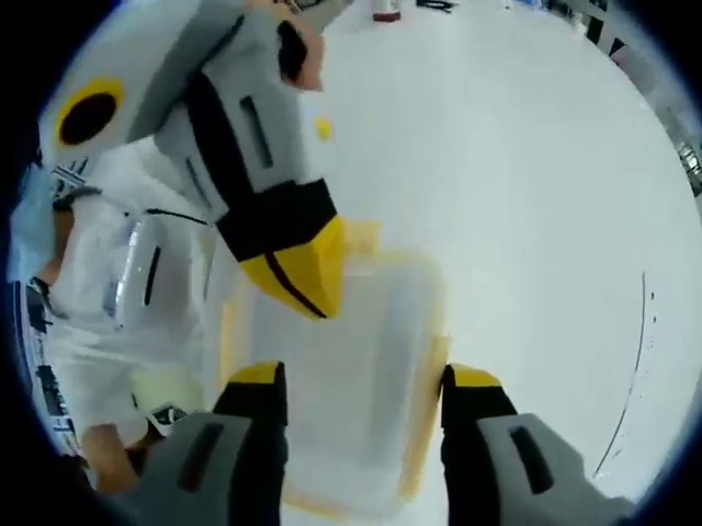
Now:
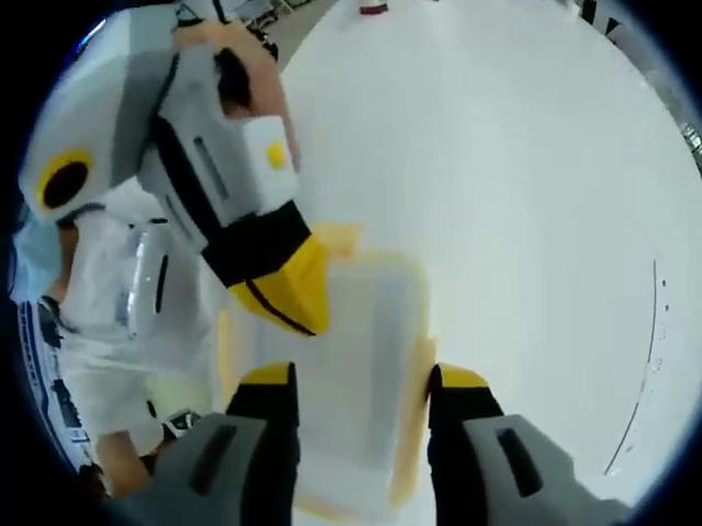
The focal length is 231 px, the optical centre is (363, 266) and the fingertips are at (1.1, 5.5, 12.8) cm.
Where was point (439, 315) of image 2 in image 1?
[452, 313]
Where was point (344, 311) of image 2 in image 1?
[355, 307]
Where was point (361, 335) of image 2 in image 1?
[371, 332]
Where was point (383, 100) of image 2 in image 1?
[397, 103]
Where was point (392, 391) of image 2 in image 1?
[400, 389]
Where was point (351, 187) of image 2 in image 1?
[367, 185]
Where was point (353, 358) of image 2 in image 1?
[362, 354]
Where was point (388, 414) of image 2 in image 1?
[396, 413]
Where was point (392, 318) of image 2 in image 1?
[405, 315]
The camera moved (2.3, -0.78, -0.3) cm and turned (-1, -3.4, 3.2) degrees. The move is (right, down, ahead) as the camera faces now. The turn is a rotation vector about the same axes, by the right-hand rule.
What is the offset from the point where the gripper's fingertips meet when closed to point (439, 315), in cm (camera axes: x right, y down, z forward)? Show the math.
Match in image 1: (452, 313)
Lens distortion: too large to triangulate
Estimated depth: about 17.0 cm
Right of the camera: about 5.9 cm
Down from the camera: about 3.8 cm
From the fingertips = (right, down, depth) - fingertips = (5.9, 3.8, 17.0) - (1.1, 5.5, 12.8) = (4.8, -1.7, 4.2) cm
Between the fingers? no
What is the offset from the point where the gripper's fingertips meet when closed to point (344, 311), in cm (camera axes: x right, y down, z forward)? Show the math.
Match in image 1: (355, 307)
Lens distortion: small
With the camera's turn undone = (355, 307) rotated by (1, 3.4, -3.2) degrees = (371, 303)
Disparity in x = 371 - 344 = 27 px
Pixels from centre = 371 - 363 = 8 px
Depth = (focal length * move right - pixels from centre * move ahead) / disparity = (231 * 2.3 - 8 * (-0.3)) / 27 = (531.3 - (-2.4)) / 27 = 533.7 / 27 = 19.8 cm
Right of the camera = (x - centre x) * depth / focal length = (344 - 363) * 19.8 / 231 = -1.6 cm
Down from the camera = (y - centre y) * depth / focal length = (311 - 266) * 19.8 / 231 = 3.9 cm
From the fingertips = (right, down, depth) - fingertips = (-1.6, 3.9, 19.8) - (1.1, 5.5, 12.8) = (-2.7, -1.6, 7.0) cm
Between the fingers? no
